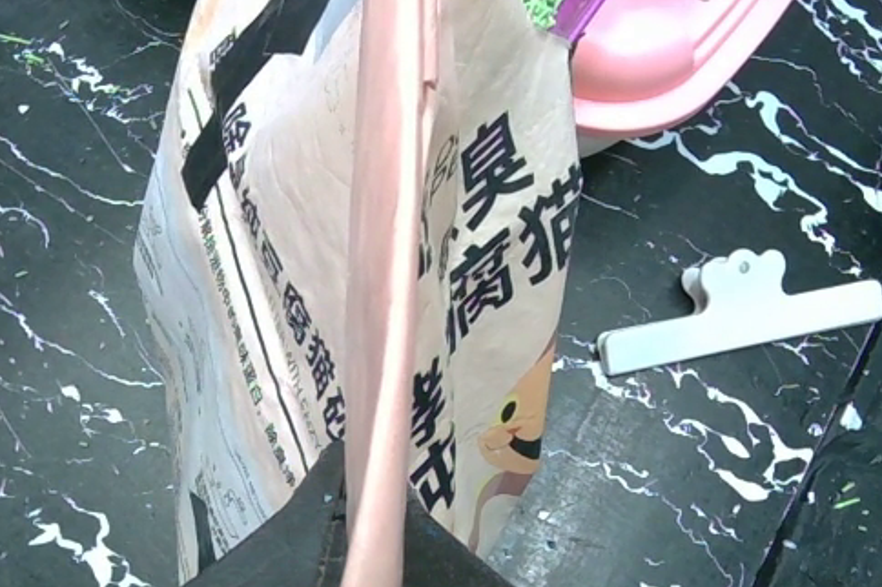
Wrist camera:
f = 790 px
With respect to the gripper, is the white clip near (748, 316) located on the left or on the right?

Right.

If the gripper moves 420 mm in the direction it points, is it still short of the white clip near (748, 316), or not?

No.

